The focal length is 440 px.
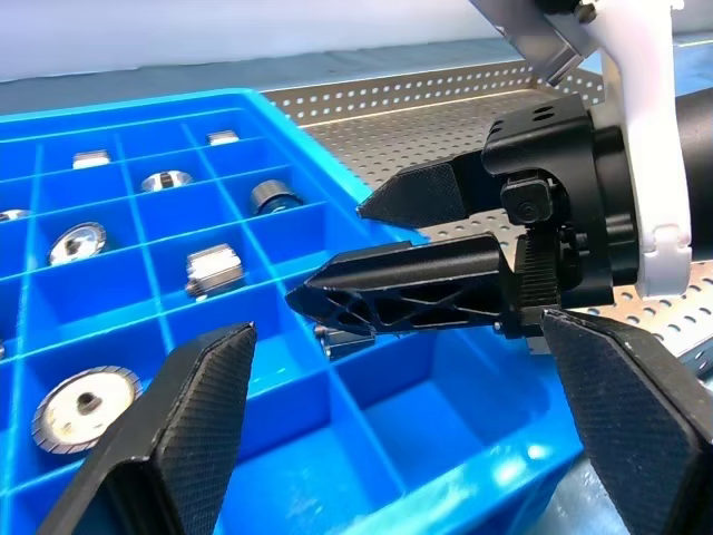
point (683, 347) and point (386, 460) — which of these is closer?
point (386, 460)

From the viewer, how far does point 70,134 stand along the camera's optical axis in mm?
282

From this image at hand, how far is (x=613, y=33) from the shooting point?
0.10m

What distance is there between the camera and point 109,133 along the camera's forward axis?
0.30m

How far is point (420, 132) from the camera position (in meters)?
0.45

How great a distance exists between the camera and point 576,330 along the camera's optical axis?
8.8cm

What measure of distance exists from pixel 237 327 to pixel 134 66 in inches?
24.57

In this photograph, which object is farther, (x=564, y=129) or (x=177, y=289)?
(x=177, y=289)

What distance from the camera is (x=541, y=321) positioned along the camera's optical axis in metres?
0.10

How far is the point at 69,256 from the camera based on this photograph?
22.3cm

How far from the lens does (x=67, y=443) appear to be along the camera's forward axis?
14.9 cm

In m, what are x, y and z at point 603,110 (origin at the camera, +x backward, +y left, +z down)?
(-0.120, -0.067, -0.044)

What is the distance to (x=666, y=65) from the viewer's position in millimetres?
98

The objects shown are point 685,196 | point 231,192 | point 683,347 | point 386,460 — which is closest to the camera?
point 685,196

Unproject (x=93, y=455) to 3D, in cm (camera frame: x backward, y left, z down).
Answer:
(-6.1, 3.7, 2.6)

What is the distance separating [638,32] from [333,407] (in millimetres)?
147

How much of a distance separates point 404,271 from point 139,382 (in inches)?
5.45

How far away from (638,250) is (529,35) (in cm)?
6.6

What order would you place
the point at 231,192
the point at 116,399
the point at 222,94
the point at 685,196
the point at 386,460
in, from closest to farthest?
the point at 685,196
the point at 386,460
the point at 116,399
the point at 231,192
the point at 222,94

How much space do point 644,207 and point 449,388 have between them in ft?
0.35

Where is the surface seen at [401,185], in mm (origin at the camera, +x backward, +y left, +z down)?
(-196, -20, -38)

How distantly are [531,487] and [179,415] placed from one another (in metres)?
0.10

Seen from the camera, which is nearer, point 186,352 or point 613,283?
point 186,352
